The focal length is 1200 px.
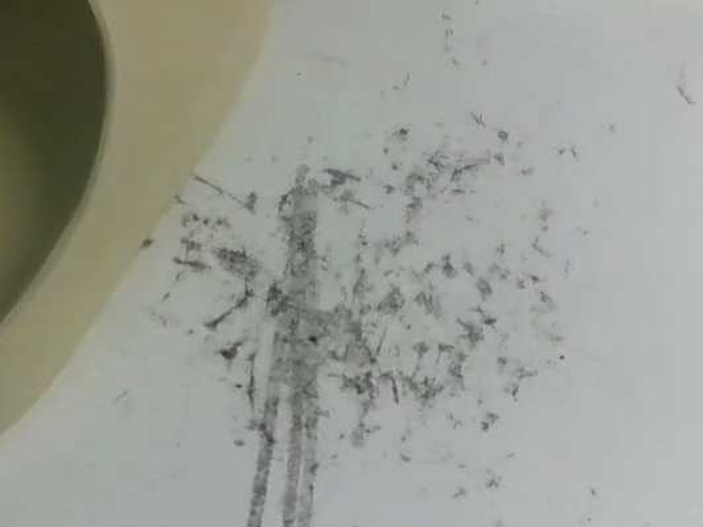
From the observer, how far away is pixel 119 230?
366mm

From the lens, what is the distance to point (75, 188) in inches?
14.84

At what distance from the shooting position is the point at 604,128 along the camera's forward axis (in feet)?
1.41

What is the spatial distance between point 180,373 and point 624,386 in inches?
5.50

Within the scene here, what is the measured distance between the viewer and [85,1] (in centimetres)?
38.5

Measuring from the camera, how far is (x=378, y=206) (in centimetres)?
40.7

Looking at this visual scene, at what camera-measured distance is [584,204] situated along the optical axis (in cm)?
41.3

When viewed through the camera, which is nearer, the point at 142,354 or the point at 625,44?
the point at 142,354

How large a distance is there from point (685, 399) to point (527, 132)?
0.355 feet

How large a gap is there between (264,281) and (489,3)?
143mm

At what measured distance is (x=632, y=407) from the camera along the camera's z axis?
0.38 m

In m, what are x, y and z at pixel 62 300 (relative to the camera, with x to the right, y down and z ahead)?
(-0.086, 0.011, 0.351)

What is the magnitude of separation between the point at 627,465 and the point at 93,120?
198 millimetres

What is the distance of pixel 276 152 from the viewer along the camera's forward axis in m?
0.41

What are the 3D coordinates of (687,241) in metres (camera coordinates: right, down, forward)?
(0.112, -0.007, 0.409)

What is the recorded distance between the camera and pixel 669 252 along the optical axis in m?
0.41

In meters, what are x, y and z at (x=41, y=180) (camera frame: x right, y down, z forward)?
(-0.099, -0.027, 0.381)

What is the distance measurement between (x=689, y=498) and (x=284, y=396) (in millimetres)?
126

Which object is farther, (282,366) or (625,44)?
(625,44)

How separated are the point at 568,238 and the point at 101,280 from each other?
0.15 m
